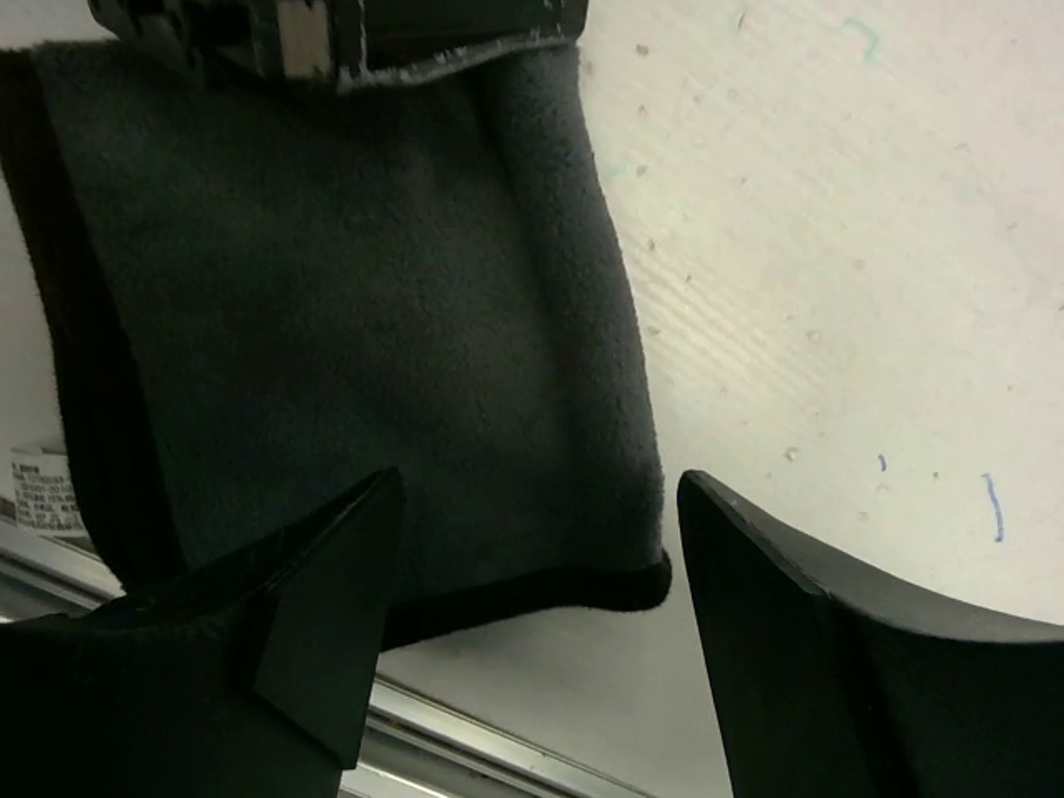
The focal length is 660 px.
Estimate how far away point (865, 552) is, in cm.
20.6
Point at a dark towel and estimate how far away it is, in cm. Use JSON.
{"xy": [305, 291], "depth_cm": 15.3}
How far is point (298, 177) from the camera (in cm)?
14.8
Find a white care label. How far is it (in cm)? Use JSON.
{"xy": [45, 506], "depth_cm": 16.9}
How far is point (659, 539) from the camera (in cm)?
16.8
